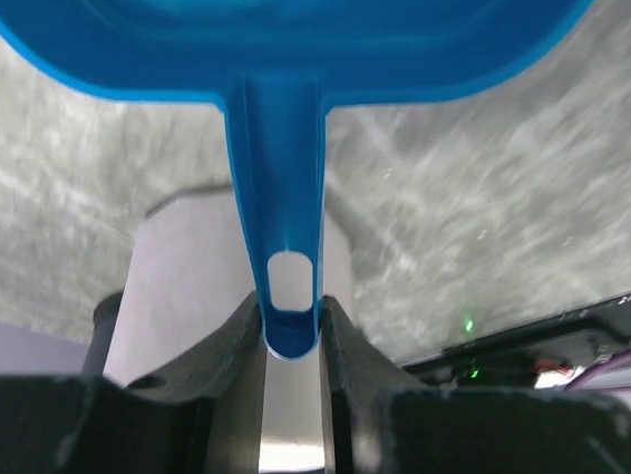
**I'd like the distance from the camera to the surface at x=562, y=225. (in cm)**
21.2 centimeters

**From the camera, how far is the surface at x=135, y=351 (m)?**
0.161 meters

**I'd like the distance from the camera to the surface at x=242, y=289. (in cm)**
17.1 centimeters

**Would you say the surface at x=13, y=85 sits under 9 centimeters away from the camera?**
no

